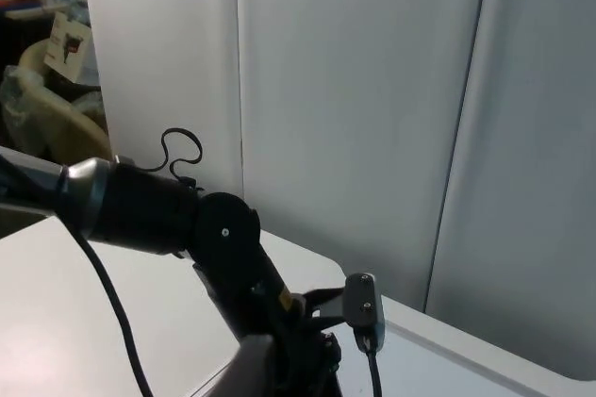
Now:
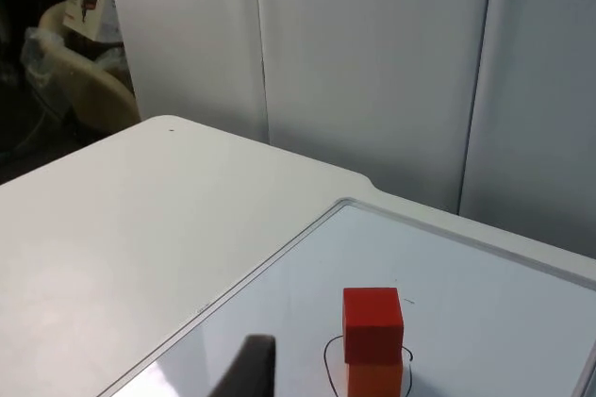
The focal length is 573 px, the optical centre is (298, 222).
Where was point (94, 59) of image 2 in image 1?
[73, 102]
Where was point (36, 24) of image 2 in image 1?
[16, 62]
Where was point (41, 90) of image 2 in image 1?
[16, 128]
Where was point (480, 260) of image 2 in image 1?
[445, 368]
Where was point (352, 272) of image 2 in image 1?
hidden
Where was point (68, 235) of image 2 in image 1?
[34, 318]
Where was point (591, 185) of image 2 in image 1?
[554, 296]
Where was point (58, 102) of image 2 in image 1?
[34, 140]
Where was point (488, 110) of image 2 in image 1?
[458, 215]
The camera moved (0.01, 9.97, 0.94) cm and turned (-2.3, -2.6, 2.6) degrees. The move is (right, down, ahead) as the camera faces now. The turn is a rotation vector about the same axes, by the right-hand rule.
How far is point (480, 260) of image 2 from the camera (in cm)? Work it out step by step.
Match in image 1: (445, 368)
Lens distortion: small
Corrected for the turn = (445, 368) rotated by (2.3, 2.6, -2.6) degrees = (478, 338)
Parallax in y = 338 - 260 = 78 px
Pixels from centre = 338 - 222 = 116 px
Depth = (focal length × move down - pixels from centre × move ahead) / parallax = (573 × 9.97 - 116 × 0.94) / 78 = (5712.81 - 109.04) / 78 = 5603.77 / 78 = 71.8 cm
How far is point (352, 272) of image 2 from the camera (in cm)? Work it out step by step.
Match in image 1: hidden, so can't triangulate
Depth by eye ≈ 71.5 cm
